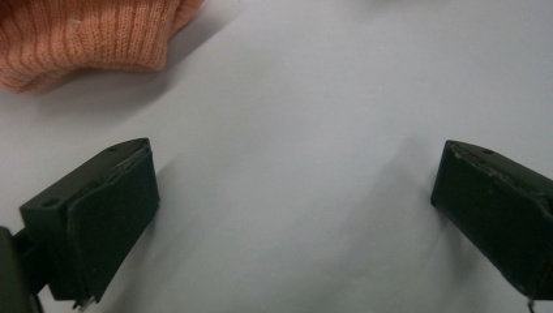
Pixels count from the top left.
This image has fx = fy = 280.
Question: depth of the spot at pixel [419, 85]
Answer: approximately 0.133 m

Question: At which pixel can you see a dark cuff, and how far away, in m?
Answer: I can't answer that: there isn't a dark cuff in the photo.

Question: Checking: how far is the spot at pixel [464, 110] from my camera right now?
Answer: approximately 0.128 m

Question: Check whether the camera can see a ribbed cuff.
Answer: yes

